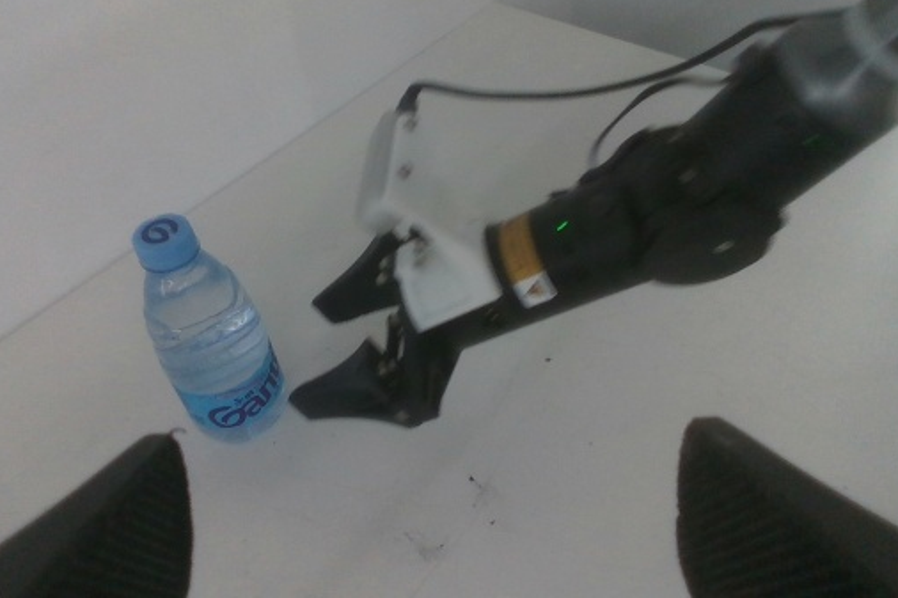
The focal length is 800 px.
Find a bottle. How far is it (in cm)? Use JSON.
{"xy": [201, 314], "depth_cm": 43.7}
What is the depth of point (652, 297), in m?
0.562
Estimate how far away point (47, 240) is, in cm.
61.5
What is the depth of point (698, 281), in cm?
37.2
